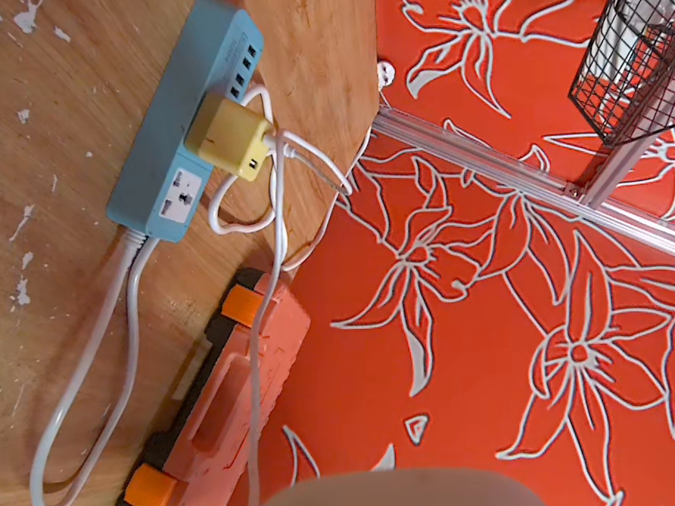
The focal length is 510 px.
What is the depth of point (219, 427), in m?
0.542
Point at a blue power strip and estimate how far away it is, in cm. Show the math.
Pixel: (216, 56)
Endpoints: (140, 232), (236, 8)
Span in the image = √((236 − 140)² + (232 − 8)²) = 244 px
Real span ≈ 15.5 cm
Distance from the camera = focal length × real span / span in the image = 510 × 15.5 / 244 = 32.4 cm
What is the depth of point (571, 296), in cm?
85.7
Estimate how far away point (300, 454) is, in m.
0.781
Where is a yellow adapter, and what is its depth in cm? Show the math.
Pixel: (231, 128)
Endpoints: (195, 118), (267, 155)
Span in the image = √((267 − 195)² + (155 − 118)²) = 81 px
Real span ≈ 5.1 cm
Distance from the camera = focal length × real span / span in the image = 510 × 5.1 / 81 = 32.1 cm
